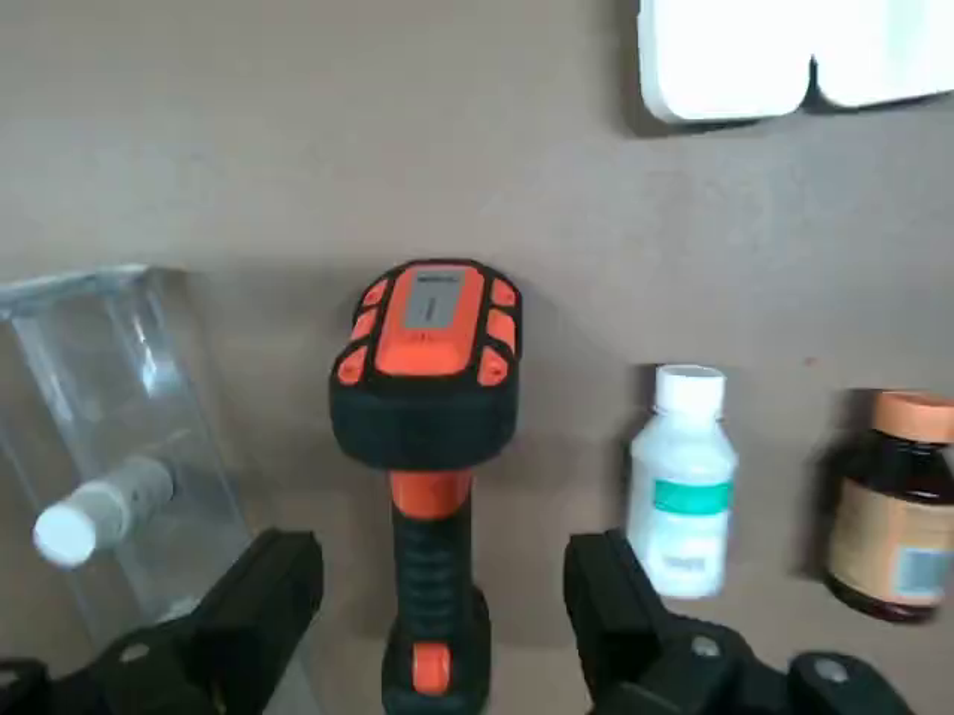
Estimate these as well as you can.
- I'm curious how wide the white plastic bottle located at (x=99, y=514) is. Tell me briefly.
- That'd be about 3.1 cm.
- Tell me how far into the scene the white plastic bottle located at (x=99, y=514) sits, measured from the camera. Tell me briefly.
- The camera is 25.3 cm from the white plastic bottle located at (x=99, y=514).
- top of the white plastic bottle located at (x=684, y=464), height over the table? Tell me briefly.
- Its top is 4.4 cm up.
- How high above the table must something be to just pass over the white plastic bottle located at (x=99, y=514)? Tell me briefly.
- Its top is 5.7 cm up.
